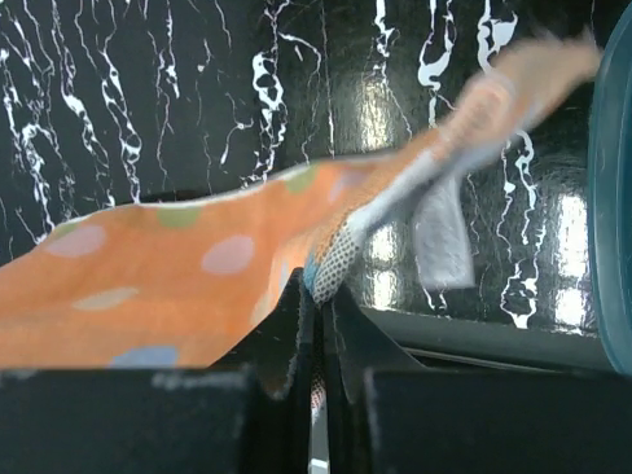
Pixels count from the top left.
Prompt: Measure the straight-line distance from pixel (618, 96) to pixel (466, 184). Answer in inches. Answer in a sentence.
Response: The straight-line distance between pixel (618, 96) and pixel (466, 184) is 5.0in.

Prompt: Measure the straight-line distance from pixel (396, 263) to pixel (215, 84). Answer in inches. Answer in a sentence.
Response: The straight-line distance between pixel (396, 263) and pixel (215, 84) is 8.0in.

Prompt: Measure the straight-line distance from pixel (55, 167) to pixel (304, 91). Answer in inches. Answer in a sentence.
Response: The straight-line distance between pixel (55, 167) and pixel (304, 91) is 12.0in.

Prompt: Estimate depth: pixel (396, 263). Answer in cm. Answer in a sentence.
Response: Pixel (396, 263) lies at roughly 38.6cm from the camera.

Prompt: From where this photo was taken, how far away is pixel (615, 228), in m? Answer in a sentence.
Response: From where the picture was taken, pixel (615, 228) is about 0.240m away.

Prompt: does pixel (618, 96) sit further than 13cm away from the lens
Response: yes

